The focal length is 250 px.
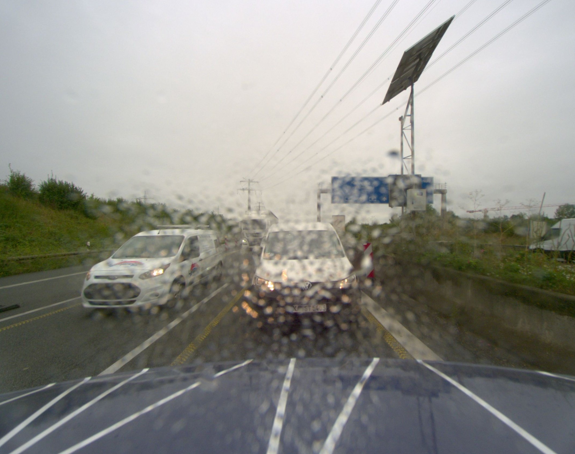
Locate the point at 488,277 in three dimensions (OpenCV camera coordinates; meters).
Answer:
(3.47, 0.87, 4.10)

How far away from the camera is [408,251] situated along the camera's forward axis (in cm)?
529

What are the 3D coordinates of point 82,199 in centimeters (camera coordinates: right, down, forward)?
(-2188, -294, 2715)

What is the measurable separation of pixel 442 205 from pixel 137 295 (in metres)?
44.5

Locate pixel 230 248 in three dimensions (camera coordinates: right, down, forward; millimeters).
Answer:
(-6338, 2515, 28031)

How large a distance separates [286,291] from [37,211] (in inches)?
1101

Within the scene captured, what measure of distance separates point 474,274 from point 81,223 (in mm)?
30411

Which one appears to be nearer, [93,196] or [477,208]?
[477,208]

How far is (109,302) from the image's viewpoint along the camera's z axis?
4.58 metres

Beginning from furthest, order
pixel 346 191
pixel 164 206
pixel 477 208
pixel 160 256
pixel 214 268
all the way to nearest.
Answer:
pixel 164 206 → pixel 346 191 → pixel 214 268 → pixel 160 256 → pixel 477 208

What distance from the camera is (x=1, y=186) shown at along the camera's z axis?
950 inches

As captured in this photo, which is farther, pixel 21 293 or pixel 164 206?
pixel 164 206

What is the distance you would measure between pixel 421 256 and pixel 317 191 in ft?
112

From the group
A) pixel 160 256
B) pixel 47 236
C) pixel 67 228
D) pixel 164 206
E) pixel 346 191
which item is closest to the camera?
pixel 160 256

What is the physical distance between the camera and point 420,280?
16.9 ft

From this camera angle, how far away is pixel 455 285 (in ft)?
12.9

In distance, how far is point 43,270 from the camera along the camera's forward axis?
41.0 feet

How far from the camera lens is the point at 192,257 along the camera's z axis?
242 inches

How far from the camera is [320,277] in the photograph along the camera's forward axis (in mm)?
3841

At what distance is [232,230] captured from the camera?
7056cm

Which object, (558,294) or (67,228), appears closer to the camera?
(558,294)

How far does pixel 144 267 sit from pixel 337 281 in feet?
13.7

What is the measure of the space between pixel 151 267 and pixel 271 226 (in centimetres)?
2066
